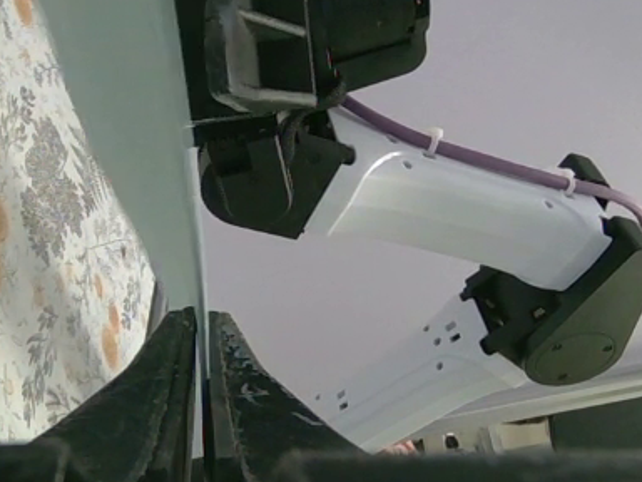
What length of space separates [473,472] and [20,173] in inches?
20.19

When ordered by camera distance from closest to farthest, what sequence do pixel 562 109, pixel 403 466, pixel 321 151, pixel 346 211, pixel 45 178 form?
pixel 403 466 < pixel 321 151 < pixel 346 211 < pixel 45 178 < pixel 562 109

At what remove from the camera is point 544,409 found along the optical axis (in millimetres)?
965

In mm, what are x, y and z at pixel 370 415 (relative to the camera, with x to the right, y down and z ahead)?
(35, 131, 553)

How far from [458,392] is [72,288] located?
29.8cm

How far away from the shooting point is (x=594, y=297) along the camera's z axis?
1.474 ft

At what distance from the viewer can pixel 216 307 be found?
0.92m

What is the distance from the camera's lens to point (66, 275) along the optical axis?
540 mm

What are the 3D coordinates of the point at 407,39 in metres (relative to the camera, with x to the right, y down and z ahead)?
(0.037, -0.090, 0.330)

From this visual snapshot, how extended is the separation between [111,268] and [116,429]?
0.61 metres

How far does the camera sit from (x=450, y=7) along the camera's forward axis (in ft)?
2.55

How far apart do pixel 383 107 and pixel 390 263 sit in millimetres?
205

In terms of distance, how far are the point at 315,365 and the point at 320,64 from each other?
0.70m

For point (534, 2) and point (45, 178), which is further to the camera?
point (534, 2)

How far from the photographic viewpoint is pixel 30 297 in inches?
18.16

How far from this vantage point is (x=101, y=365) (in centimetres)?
57.5

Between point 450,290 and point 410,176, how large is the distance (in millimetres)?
575

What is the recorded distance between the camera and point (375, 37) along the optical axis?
1.059ft

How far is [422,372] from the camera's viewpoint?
53.1 cm

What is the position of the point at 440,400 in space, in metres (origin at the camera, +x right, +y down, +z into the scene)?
(0.082, 0.114, 0.532)

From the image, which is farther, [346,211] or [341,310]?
[341,310]

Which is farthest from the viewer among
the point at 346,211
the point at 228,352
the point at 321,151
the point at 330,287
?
the point at 330,287

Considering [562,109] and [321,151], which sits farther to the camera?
[562,109]
